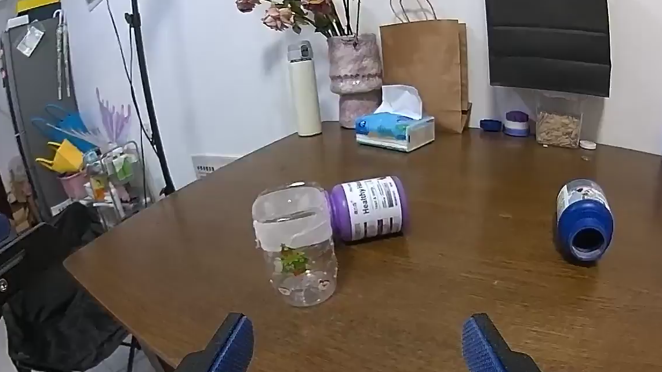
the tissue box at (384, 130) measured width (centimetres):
6.9
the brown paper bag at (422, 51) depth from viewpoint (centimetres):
74.4
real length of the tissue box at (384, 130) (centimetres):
16.1
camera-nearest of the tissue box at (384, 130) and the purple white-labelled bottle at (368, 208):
purple white-labelled bottle
